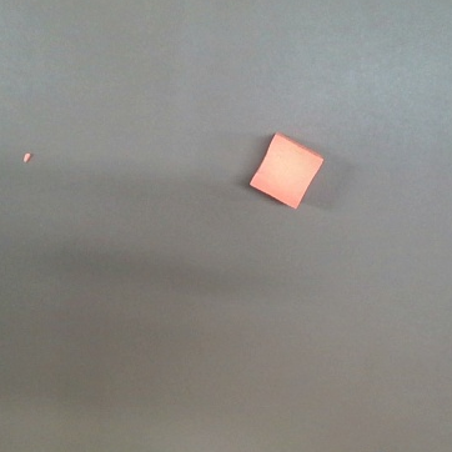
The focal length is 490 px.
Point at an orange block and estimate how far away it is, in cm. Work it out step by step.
Pixel: (290, 166)
Opposite edges: (273, 196), (300, 145)
Span in the image = sqrt((300 - 273)**2 + (196 - 145)**2) = 58 px
Actual span ~ 6.4 cm
Depth = focal length * actual span / span in the image = 490 * 6.4 / 58 = 54.1 cm
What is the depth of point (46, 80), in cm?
58.3
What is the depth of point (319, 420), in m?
0.705
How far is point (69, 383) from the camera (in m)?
0.719
